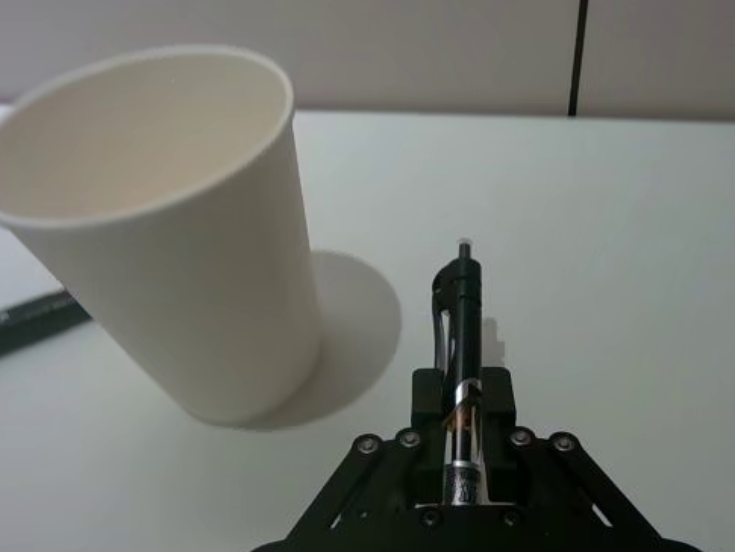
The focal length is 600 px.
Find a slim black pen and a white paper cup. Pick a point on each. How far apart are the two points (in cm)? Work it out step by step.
Slim black pen: pixel (458, 325), depth ≈ 17.3 cm
White paper cup: pixel (179, 228), depth ≈ 14.6 cm
Gap in the image plane ≈ 7.5 cm
Depth gap = 17.3 - 14.6 = 2.7 cm
Total distance = √(gap in the image plane² + depth gap²) = √(7.5² + 2.7²) = 8.0 cm
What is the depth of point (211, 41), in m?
0.360
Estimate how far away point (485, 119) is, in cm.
36.2
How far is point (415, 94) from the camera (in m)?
0.365
